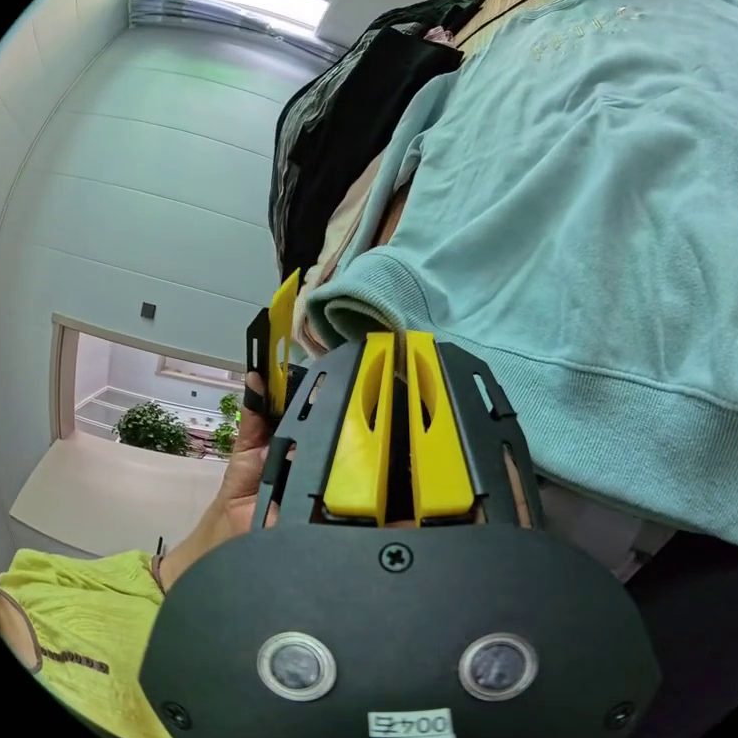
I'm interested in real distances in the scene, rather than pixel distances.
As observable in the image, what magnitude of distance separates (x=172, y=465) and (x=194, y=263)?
161.8cm

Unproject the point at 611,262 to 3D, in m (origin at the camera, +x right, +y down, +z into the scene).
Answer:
(0.148, -0.063, 0.121)

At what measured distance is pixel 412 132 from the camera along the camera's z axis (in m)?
0.37

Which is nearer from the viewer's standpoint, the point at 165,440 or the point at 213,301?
the point at 213,301

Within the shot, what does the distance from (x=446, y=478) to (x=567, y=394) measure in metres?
0.14

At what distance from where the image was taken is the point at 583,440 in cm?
14.1

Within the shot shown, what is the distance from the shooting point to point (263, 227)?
6.222 ft

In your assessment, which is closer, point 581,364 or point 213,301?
point 581,364

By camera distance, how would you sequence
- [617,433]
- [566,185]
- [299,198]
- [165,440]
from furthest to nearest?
[165,440] → [299,198] → [566,185] → [617,433]

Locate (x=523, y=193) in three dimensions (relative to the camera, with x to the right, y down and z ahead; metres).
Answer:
(0.137, -0.157, 0.194)

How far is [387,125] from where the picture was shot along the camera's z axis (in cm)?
48.9

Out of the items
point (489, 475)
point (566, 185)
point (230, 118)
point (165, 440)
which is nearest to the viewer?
point (489, 475)

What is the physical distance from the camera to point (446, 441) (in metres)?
0.07

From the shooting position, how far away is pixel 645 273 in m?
0.10

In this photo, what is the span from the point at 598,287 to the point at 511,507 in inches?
5.97

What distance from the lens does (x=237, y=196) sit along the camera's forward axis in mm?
1767

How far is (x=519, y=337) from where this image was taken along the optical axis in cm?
18.6

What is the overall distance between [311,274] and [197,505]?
1.74 meters

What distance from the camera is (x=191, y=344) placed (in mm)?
1841

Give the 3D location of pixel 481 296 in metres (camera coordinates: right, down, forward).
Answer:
(0.099, -0.063, 0.227)

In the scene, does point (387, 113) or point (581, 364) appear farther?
point (387, 113)

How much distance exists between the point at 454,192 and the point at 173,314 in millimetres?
2125

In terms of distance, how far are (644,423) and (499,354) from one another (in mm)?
115
